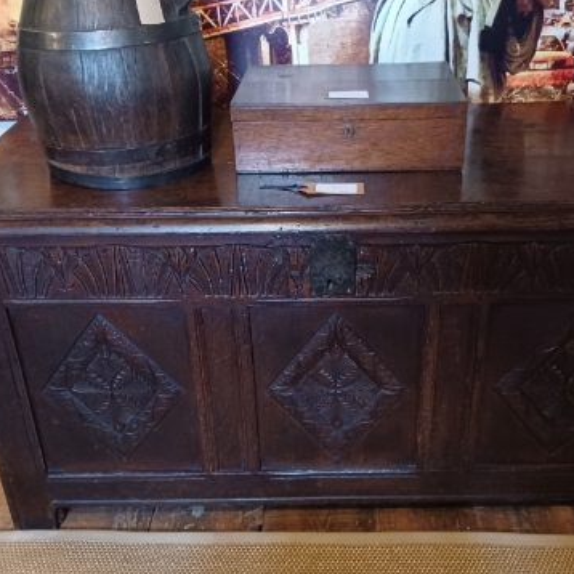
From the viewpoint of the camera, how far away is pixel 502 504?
1739 millimetres

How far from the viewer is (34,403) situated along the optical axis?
1591 mm

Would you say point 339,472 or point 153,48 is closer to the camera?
point 153,48

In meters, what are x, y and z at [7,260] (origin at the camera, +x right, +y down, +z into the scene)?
(-0.53, -0.05, 1.42)

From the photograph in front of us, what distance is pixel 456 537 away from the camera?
1.66 m

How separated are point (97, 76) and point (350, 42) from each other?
0.71 meters

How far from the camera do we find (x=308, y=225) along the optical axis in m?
1.32

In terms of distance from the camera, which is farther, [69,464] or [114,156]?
[69,464]

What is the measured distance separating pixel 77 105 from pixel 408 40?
33.0 inches

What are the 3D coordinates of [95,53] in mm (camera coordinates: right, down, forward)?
(-342, -418, 1333)

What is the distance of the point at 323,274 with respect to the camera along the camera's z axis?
1392mm

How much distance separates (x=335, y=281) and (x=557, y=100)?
34.1 inches

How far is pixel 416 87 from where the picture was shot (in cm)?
150

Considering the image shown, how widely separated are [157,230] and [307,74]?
0.55m

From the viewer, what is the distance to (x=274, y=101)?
1.43m

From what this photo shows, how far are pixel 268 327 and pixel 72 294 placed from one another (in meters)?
0.38

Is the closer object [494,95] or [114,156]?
[114,156]

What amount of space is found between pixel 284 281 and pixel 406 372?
33 centimetres

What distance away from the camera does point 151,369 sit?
5.05ft

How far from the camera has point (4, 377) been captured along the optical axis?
1553 millimetres

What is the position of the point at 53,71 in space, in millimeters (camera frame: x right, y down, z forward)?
(-423, -392, 1358)
